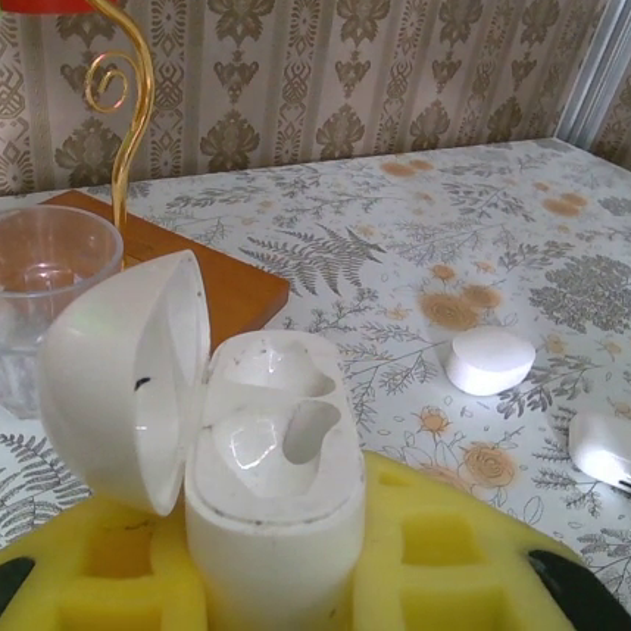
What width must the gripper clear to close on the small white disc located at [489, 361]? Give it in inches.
About 2.2in
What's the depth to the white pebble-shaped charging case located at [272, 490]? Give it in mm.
About 61mm
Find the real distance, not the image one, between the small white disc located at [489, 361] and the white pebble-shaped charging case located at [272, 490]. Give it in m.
About 0.321m
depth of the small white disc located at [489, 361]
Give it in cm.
About 35.1cm
